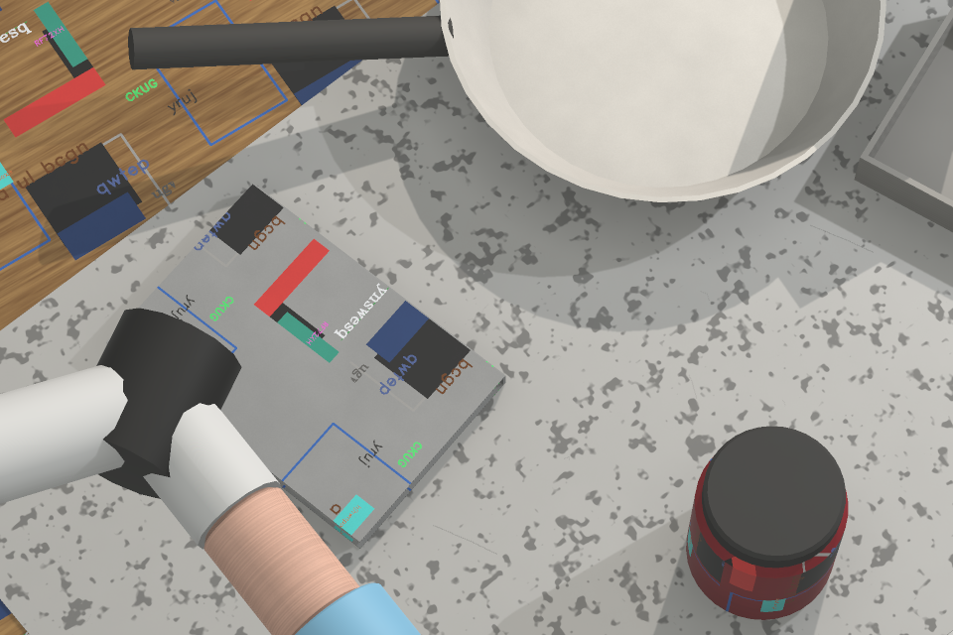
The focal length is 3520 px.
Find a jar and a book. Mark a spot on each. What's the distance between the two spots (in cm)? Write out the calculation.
Jar: at (766, 523), depth ≈ 172.6 cm
Book: at (326, 363), depth ≈ 184.6 cm
Difference across the image ≈ 23.4 cm
Depth difference = 184.6 − 172.6 = 12.0 cm
Straight-line distance = √(difference across the image² + depth difference²) = √(23.4² + 12.0²) = 26.3 cm
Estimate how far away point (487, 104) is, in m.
1.877
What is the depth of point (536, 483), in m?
1.834
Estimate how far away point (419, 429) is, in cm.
183.3
